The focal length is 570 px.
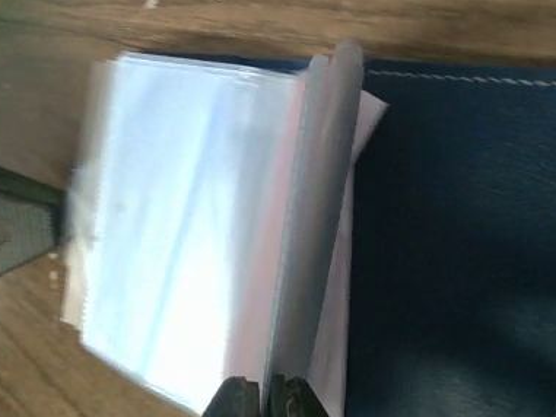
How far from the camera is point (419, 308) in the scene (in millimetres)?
126

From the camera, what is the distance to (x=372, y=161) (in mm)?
135

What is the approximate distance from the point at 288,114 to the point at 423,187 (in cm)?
4.0

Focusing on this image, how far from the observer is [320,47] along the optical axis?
0.149 meters

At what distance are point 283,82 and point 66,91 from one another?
4.81 inches

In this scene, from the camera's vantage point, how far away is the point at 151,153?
0.545 ft

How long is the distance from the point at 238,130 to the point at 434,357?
0.244ft

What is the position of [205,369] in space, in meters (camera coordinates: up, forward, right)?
(-0.044, 0.155, -0.020)

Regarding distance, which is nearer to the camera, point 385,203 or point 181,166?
point 385,203

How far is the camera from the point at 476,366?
4.63 inches

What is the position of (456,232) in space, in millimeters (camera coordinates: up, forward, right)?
(-5, 122, 37)

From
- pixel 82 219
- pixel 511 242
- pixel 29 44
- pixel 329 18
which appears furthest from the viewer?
pixel 29 44

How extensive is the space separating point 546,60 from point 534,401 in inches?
2.62

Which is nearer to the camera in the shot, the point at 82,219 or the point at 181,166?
the point at 181,166

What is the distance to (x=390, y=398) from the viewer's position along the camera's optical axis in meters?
0.129

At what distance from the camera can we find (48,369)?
231 millimetres

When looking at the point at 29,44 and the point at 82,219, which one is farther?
the point at 29,44

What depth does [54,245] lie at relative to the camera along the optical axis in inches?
7.18

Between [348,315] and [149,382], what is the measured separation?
0.070 metres

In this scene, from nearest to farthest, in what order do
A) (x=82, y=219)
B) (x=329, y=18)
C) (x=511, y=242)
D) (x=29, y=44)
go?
(x=511, y=242) → (x=329, y=18) → (x=82, y=219) → (x=29, y=44)

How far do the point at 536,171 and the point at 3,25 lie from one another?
0.839 ft

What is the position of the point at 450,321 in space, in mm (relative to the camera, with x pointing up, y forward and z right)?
(-24, 121, 36)

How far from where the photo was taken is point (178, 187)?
16.1cm
